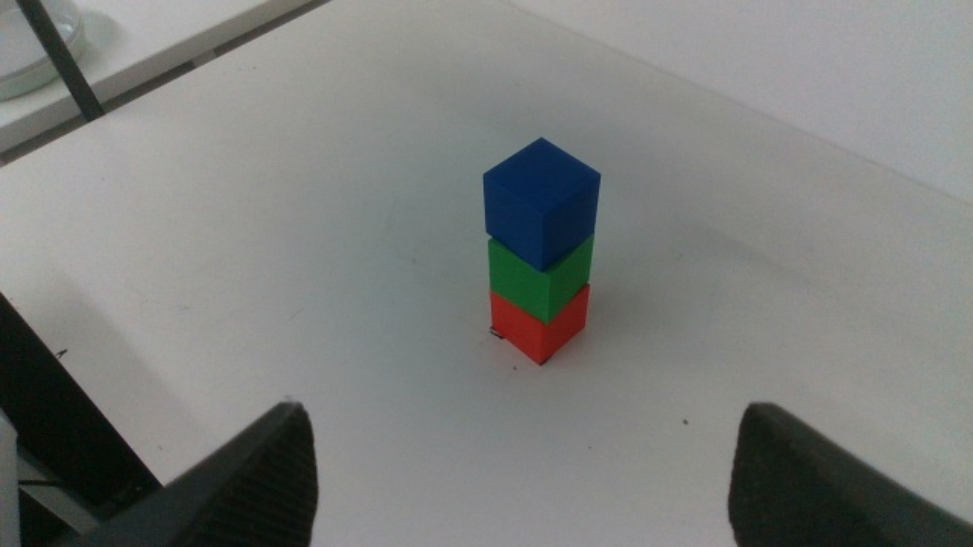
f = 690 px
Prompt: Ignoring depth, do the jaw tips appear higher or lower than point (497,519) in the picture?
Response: higher

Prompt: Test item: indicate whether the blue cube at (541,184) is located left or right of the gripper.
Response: right

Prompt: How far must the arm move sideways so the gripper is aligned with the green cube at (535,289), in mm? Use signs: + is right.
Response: +23

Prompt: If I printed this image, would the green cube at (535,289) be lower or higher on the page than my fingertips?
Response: higher

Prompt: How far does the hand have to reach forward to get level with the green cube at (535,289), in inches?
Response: 11.9

